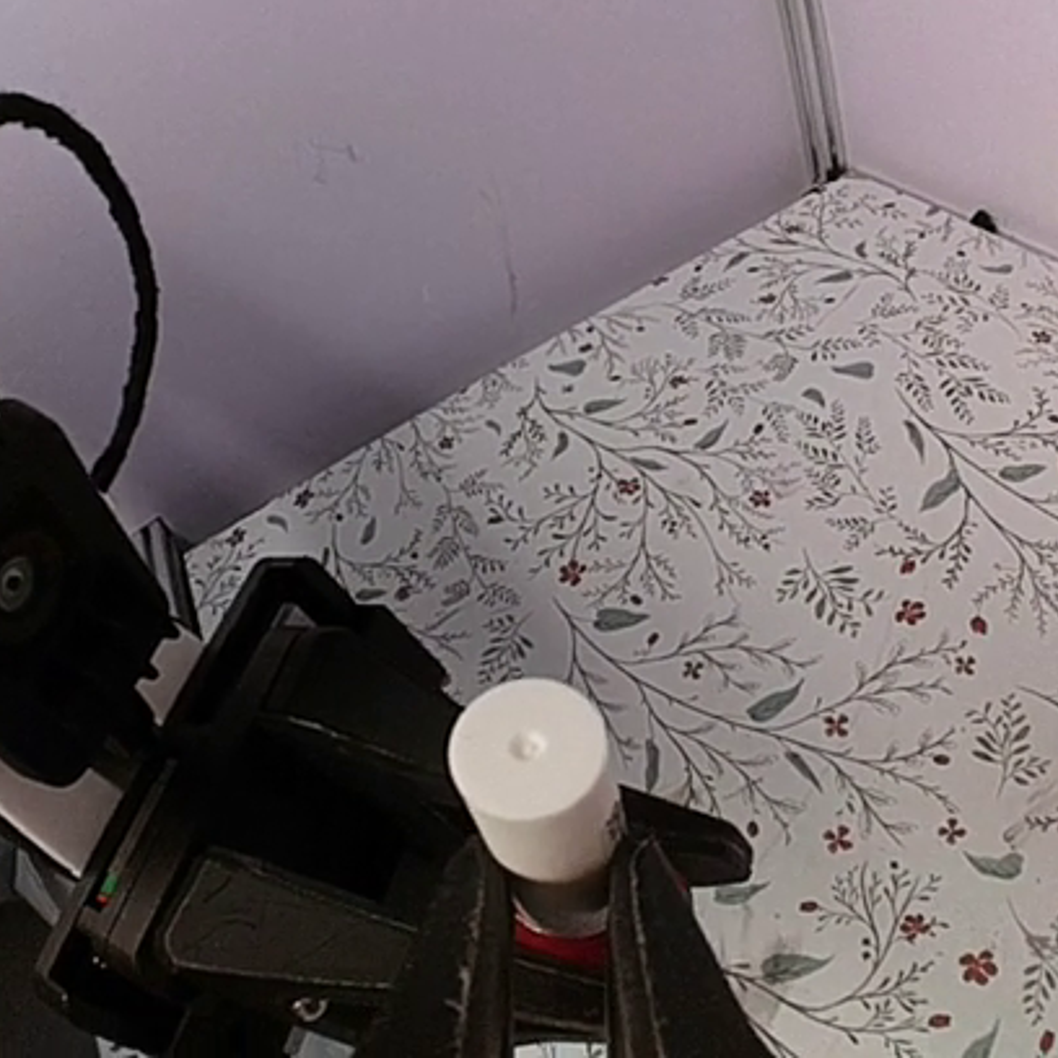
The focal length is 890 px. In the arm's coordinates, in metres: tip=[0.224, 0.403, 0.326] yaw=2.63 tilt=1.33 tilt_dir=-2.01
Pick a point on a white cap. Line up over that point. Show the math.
White cap: at (527, 745)
Where the gripper would land: (556, 883)
Offset right in the picture: about 0.007 m, after correcting for the viewing angle (in raw pixels, the point is left of the landing spot)
Offset up in the picture: about 0.003 m
Picture right, in the arm's axes = (cos(yaw), sin(yaw)) = (cos(2.63), sin(2.63)) = (-0.872, 0.490)
Picture up, in the arm's axes = (-sin(yaw), cos(yaw)) = (-0.490, -0.872)
Move = offset right * picture right + offset up * picture up = 0.007 * (-0.872, 0.490) + 0.003 * (-0.490, -0.872) = (-0.008, 0.001) m
New position = tip + move = (0.224, 0.403) + (-0.008, 0.001) = (0.216, 0.404) m
Distance to move = sqrt((-0.008)^2 + 0.001^2) = 0.008 m
Lined up before the move (within 0.02 m)? 0.008 < 0.02, so yes
